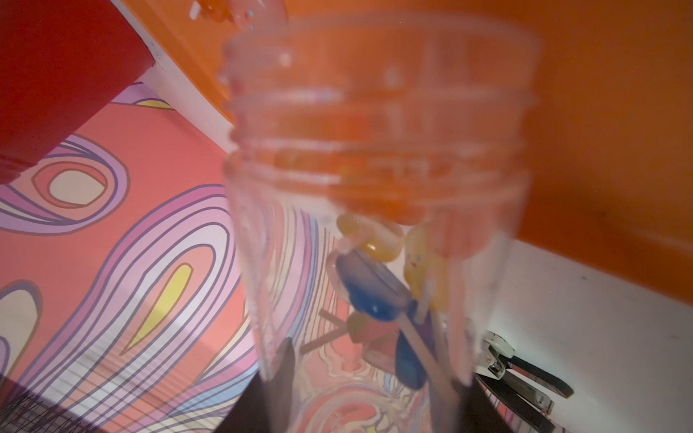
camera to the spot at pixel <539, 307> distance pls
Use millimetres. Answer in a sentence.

In this image, the depth of the spot at pixel <539, 307> is roughly 141 millimetres.

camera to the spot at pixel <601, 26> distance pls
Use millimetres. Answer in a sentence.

In this image, the depth of the spot at pixel <601, 26> is roughly 41 millimetres.

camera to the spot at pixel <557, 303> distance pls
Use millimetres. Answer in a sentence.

In this image, the depth of the spot at pixel <557, 303> is roughly 125 millimetres.

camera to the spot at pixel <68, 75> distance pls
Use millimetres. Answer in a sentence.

In this image, the depth of the spot at pixel <68, 75> is roughly 187 millimetres.

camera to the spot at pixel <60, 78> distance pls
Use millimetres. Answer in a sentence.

In this image, the depth of the spot at pixel <60, 78> is roughly 184 millimetres.

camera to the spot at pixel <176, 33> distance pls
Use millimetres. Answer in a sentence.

In this image, the depth of the spot at pixel <176, 33> is roughly 145 millimetres.

